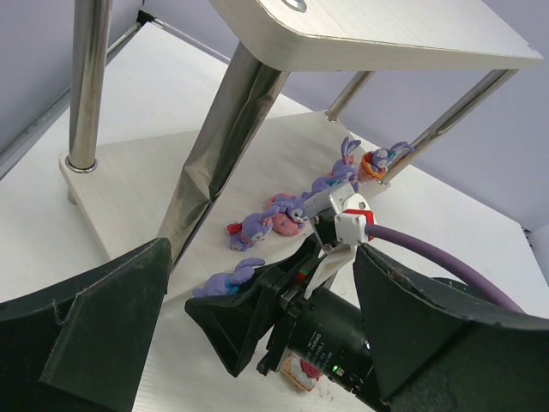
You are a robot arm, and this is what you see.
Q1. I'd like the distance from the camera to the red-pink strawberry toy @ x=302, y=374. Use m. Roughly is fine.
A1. 0.38

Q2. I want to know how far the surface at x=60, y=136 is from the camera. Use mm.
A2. 441

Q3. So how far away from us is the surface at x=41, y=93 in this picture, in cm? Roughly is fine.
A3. 47

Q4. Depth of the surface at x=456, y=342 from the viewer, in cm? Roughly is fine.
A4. 7

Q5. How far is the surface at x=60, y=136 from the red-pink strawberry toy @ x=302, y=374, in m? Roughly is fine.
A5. 0.43

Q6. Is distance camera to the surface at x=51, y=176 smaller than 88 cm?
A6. yes

